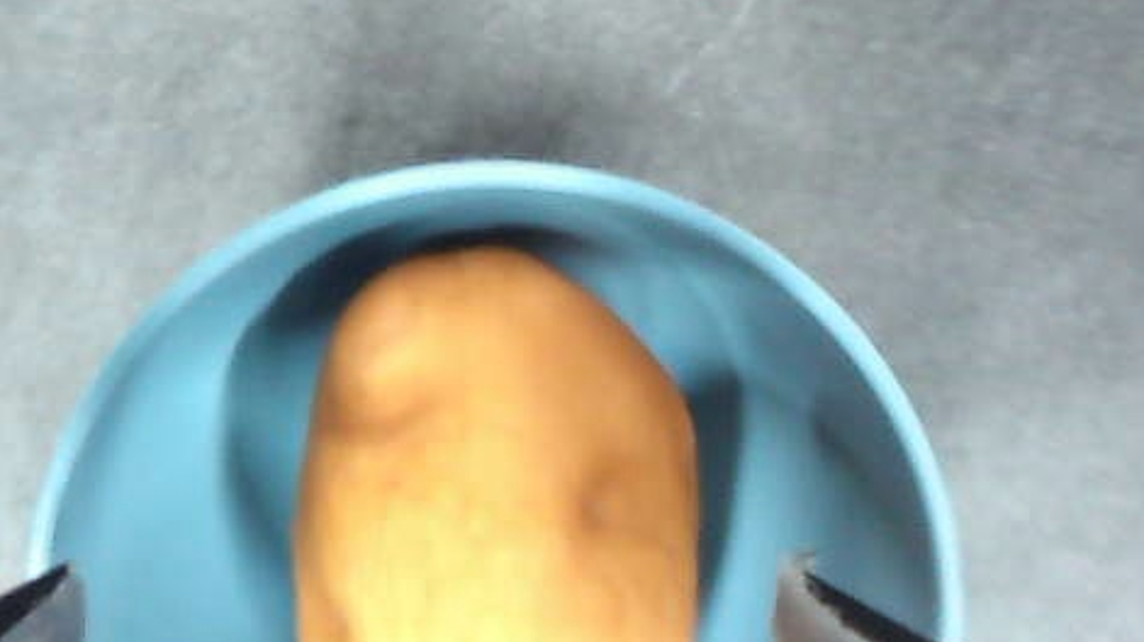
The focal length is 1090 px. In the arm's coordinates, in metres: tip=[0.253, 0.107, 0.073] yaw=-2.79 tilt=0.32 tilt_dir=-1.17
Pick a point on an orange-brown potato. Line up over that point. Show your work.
Orange-brown potato: at (495, 565)
Going straight down, the gripper lands at: (444, 590)
Gap right in the picture: about 0.006 m
Gap up in the picture: about 0.003 m
Picture right, in the arm's axes = (cos(yaw), sin(yaw)) = (cos(-2.79), sin(-2.79)) = (-0.939, -0.344)
Picture up, in the arm's axes = (-sin(yaw), cos(yaw)) = (0.344, -0.939)
Move = gap right * picture right + gap up * picture up = 0.006 * (-0.939, -0.344) + 0.003 * (0.344, -0.939) = (-0.005, -0.005) m
Goal = tip + move = (0.253, 0.107) + (-0.005, -0.005) = (0.248, 0.102) m
Length of the move = sqrt((-0.005)^2 + (-0.005)^2) = 0.007 m
Already lined up (within 0.02 m)? 0.007 < 0.02, so yes
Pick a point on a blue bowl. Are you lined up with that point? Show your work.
Blue bowl: at (147, 601)
Going straight down, the gripper lands at: (444, 590)
Gap right in the picture: about -0.044 m
Gap up in the picture: about -0.009 m
Picture right, in the arm's axes = (cos(yaw), sin(yaw)) = (cos(-2.79), sin(-2.79)) = (-0.939, -0.344)
Picture up, in the arm's axes = (-sin(yaw), cos(yaw)) = (0.344, -0.939)
Move = gap right * picture right + gap up * picture up = -0.044 * (-0.939, -0.344) + (-0.009) * (0.344, -0.939) = (0.038, 0.024) m
Goal = tip + move = (0.253, 0.107) + (0.038, 0.024) = (0.291, 0.131) m
Length of the move = sqrt(0.038^2 + 0.024^2) = 0.045 m
Lined up (within 0.02 m)? 0.045 >= 0.02, so no
